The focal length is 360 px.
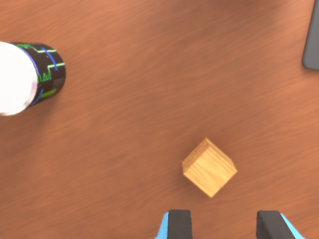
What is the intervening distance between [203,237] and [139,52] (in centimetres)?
27.3

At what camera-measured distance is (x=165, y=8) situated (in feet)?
1.452

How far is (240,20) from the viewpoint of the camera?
443 mm

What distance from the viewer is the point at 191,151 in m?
0.479

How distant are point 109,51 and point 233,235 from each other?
1.002 feet

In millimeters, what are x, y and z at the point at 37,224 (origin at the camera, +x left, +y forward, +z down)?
(174, 509, 150)

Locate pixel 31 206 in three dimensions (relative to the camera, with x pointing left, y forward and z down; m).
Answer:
(0.180, 0.503, 0.123)

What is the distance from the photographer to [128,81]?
46.3 cm

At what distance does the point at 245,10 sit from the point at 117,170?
10.52 inches

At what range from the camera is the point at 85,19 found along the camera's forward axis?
17.64 inches

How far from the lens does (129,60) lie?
457 mm

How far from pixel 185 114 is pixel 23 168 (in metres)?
0.234

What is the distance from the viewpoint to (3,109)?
1.188ft

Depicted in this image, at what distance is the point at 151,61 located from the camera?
0.457 m

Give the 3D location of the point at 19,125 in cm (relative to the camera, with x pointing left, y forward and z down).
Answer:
(18.8, 47.9, 0.8)

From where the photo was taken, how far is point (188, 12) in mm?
443
